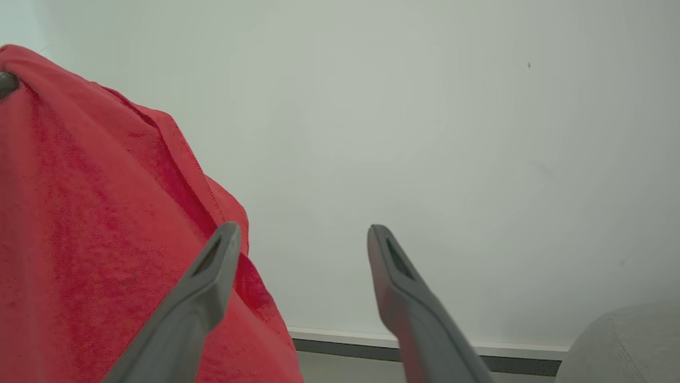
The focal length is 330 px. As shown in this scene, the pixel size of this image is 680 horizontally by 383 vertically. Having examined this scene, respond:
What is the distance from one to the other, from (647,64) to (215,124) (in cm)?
68.2

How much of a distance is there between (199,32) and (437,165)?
0.483 metres

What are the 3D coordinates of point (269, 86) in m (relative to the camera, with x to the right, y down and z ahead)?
(-0.127, -0.188, 0.568)

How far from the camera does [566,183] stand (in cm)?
53.1

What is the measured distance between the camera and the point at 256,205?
0.659 meters

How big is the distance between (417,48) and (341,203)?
11.41 inches

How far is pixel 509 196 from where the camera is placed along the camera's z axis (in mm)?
555

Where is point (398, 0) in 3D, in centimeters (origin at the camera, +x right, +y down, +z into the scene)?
(8.7, -28.4, 48.4)

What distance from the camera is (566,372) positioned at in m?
0.394

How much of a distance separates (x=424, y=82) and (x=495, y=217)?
0.255m

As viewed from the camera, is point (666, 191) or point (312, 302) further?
point (312, 302)

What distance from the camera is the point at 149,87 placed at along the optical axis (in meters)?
0.617

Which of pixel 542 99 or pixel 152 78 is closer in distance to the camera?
pixel 542 99

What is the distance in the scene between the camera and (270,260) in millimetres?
701

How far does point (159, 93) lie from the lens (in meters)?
0.617

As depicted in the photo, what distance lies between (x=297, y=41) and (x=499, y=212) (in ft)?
1.447

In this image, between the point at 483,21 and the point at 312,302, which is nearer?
the point at 483,21

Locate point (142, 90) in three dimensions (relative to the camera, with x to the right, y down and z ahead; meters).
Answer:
(-0.406, -0.207, 0.623)

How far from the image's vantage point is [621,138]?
1.623 feet

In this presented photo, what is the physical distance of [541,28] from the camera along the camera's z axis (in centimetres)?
46.5

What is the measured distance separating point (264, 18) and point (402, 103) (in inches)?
10.66
